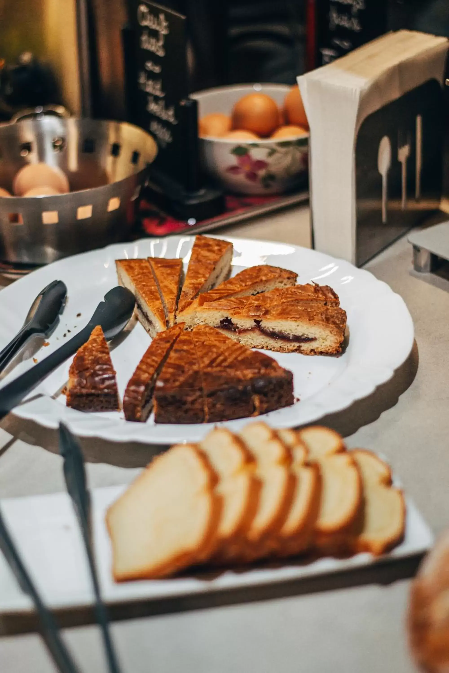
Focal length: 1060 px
- Looking at this picture, how long is the stack of bread slices (m)? Number only.
= 0.196
- need width of the jam-filled cake slice @ (282, 320)
Measure in m. Number only.
= 0.056
- How much does the brown egg @ (40, 178) measure along its longest side (m)? Number only.
= 0.053
- Of the slice of brioche @ (269, 492) and the brown egg @ (40, 178), which lies nearer to the camera?
= slice of brioche
- Tell me the actual length of the jam-filled cake slice @ (282, 320). Measure in m. Number only.
= 0.131
- Estimate depth: the jam-filled cake slice @ (282, 320). Measure in m. Number only.
= 0.921
